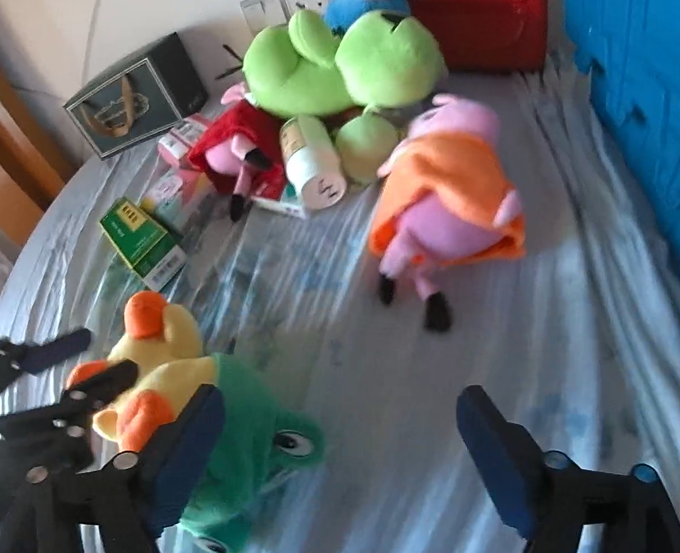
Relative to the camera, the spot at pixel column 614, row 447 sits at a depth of 0.159 metres.
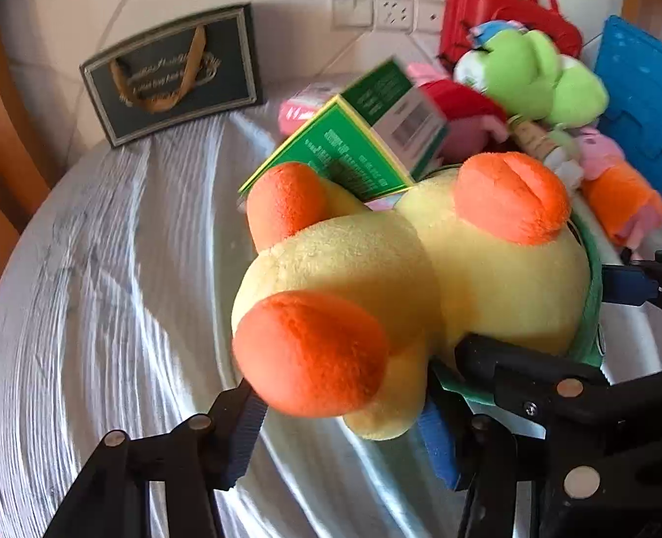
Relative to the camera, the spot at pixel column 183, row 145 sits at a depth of 0.361 metres.
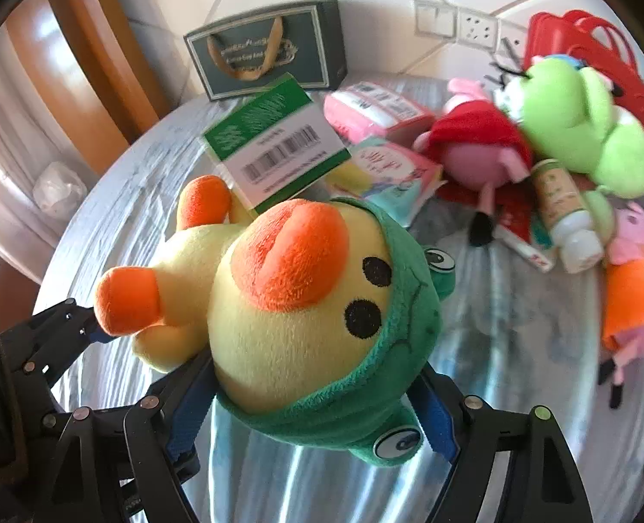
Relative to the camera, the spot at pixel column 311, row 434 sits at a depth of 0.079 metres.
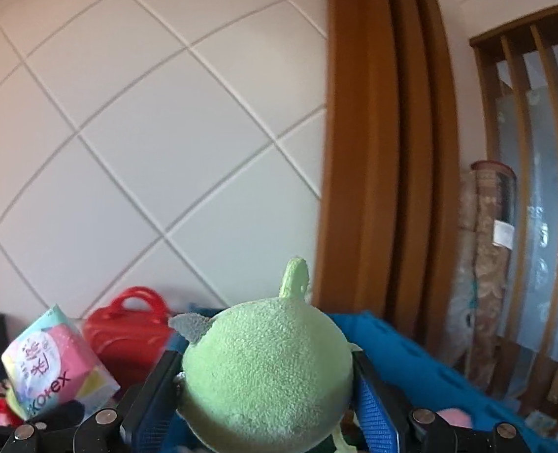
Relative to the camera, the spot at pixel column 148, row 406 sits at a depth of 0.066 metres.
